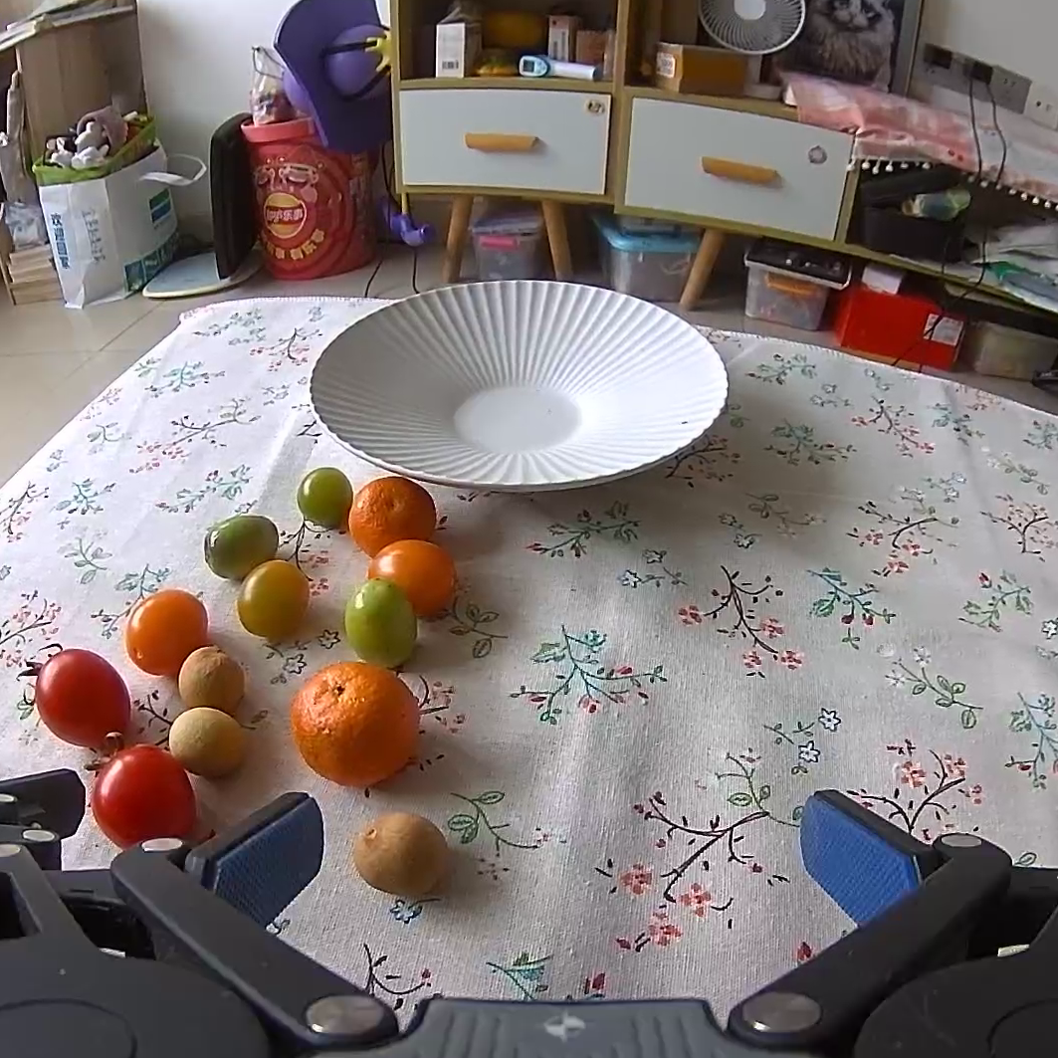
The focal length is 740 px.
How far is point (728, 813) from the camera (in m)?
0.239
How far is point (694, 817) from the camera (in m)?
0.239
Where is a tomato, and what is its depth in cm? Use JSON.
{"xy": [83, 702], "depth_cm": 22.5}
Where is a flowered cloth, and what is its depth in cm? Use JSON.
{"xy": [929, 598], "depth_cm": 31.1}
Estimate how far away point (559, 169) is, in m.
1.050
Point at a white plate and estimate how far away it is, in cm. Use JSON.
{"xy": [526, 387], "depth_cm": 39.6}
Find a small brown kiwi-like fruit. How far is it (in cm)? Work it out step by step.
Pixel: (398, 854)
Endpoints: (356, 839), (446, 868)
Apparent size = √((446 − 356)² + (868 − 839)²) = 95 px
Real size ≈ 2.8 cm
Distance from the camera = focal length × real size ÷ apparent size = 740 × 2.8 ÷ 95 = 21.8 cm
